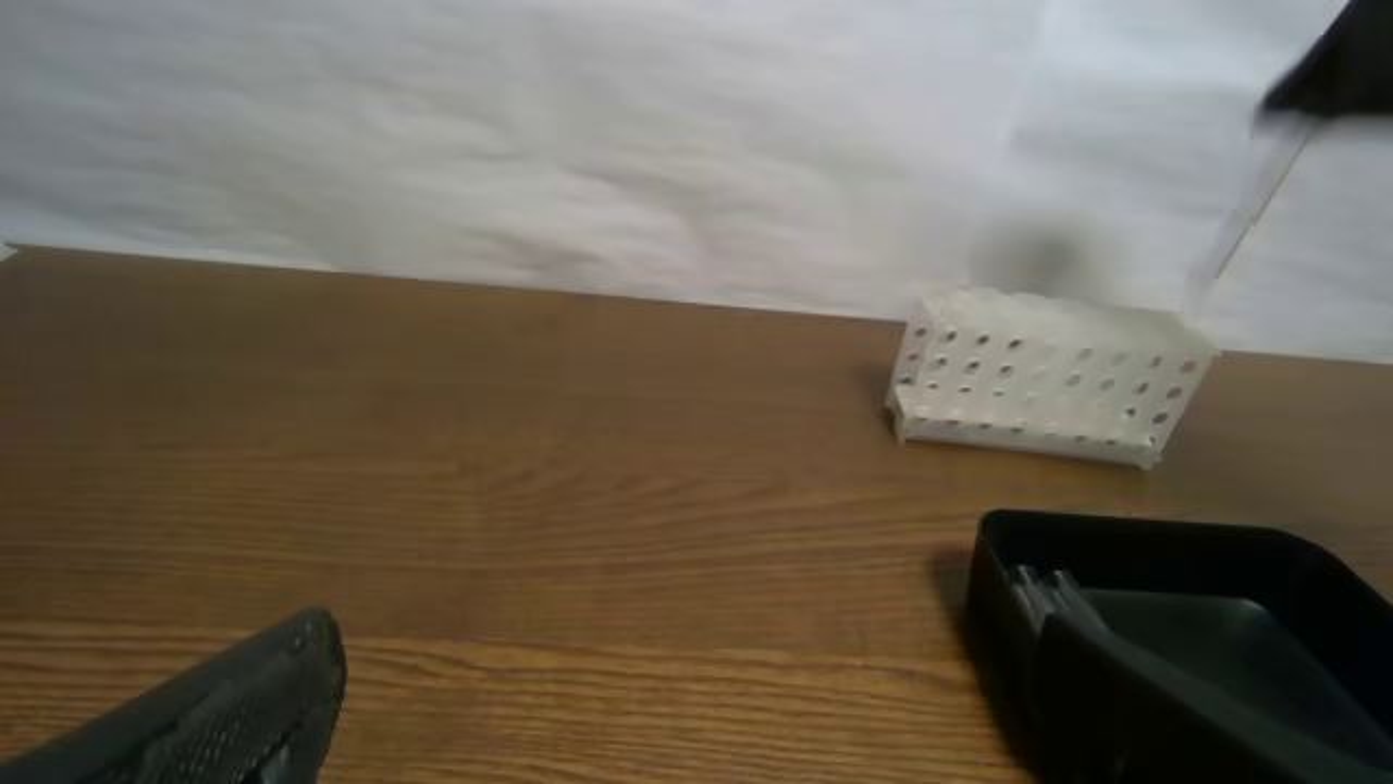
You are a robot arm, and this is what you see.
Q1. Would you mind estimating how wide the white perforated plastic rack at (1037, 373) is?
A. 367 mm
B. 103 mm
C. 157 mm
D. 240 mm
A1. B

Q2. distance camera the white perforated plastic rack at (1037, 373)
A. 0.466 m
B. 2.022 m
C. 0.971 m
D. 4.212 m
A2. A

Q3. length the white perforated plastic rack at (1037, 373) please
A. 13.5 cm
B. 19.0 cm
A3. B

